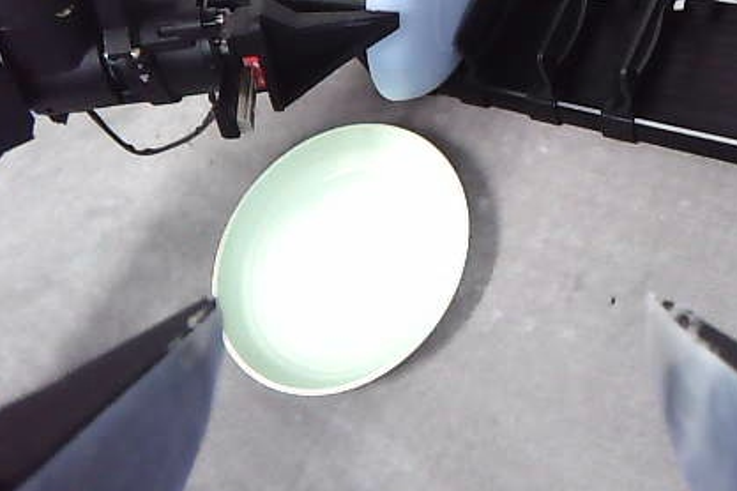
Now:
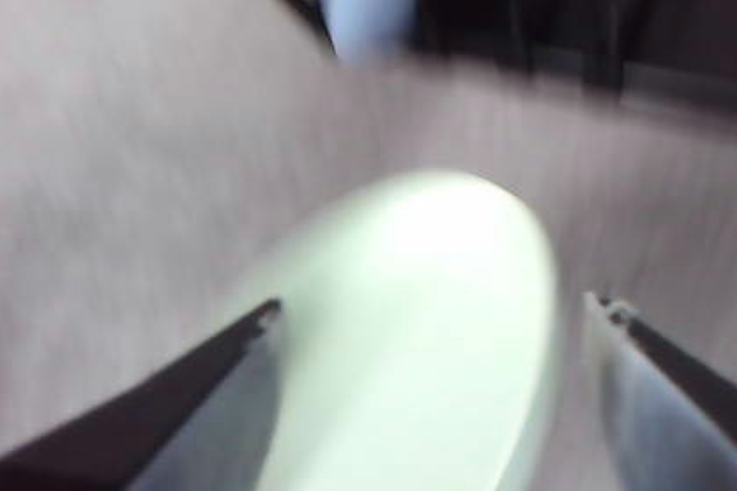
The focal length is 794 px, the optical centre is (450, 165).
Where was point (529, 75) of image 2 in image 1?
[557, 123]
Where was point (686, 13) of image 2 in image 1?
[693, 74]
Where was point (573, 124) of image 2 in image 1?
[593, 167]
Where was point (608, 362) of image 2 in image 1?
on the gripper
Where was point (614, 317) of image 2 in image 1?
on the gripper
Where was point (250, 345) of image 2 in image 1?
on the gripper
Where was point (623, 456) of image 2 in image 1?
on the gripper
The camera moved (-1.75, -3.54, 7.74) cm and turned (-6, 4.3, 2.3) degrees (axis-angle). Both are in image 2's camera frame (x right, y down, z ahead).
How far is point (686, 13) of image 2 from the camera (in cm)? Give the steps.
In image 1: (693, 74)
Lens distortion: small
Corrected for the turn = (693, 74) rotated by (6, -4.3, -2.3) degrees = (627, -17)
Parallax in x = 627 - 686 = -59 px
Pixels from centre = 627 - 450 = 177 px
Depth = (focal length * move right - pixels from centre * move ahead) / parallax = (794 * (-1.75) - 177 * 7.74) / (-59) = (-1389.5 - 1369.98) / (-59) = -2759.48 / (-59) = 46.8 cm
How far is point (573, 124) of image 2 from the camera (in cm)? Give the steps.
In image 1: (593, 167)
Lens distortion: small
Corrected for the turn = (593, 167) rotated by (6, -4.3, -2.3) degrees = (531, 79)
Parallax in y = 79 - 124 = -45 px
Pixels from centre = 79 - 165 = -86 px
Depth = (focal length * move down - pixels from centre * move ahead) / parallax = (794 * (-3.54) - (-86) * 7.74) / (-45) = (-2810.76 - (-665.64)) / (-45) = -2145.12 / (-45) = 47.7 cm
